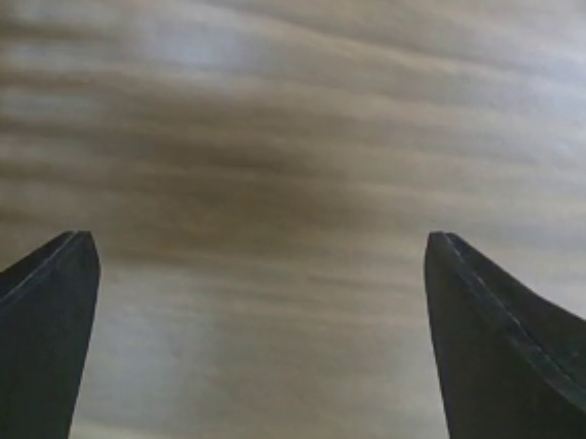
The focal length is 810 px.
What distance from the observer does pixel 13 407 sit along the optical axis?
0.109 m

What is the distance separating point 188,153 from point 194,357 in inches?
1.93

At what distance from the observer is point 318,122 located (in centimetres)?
18.1

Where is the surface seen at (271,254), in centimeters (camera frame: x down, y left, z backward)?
(0.8, 0.5, -18.8)

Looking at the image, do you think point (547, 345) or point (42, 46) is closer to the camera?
point (547, 345)

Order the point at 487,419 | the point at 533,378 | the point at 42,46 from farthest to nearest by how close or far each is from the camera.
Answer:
1. the point at 42,46
2. the point at 487,419
3. the point at 533,378

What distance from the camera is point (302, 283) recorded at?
0.190 meters

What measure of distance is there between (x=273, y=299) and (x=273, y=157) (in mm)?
34

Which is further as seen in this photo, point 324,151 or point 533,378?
point 324,151

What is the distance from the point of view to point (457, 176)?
184 mm

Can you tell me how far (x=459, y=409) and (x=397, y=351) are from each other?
67 millimetres

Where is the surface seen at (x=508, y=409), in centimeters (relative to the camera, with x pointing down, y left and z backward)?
(2.2, -2.6, -9.8)

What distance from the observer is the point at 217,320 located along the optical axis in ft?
0.630

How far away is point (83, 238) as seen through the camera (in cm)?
14.4

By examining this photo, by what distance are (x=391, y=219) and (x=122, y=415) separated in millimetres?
79

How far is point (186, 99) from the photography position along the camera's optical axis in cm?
17.9

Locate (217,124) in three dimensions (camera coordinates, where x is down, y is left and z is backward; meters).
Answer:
(-0.021, 0.017, -0.180)

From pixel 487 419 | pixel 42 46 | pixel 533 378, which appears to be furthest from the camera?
pixel 42 46

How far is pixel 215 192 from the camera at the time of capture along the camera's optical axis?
18.4 cm

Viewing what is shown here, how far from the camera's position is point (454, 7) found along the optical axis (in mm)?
175

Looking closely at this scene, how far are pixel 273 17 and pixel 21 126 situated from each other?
0.202 feet

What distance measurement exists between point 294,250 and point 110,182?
4.5 cm
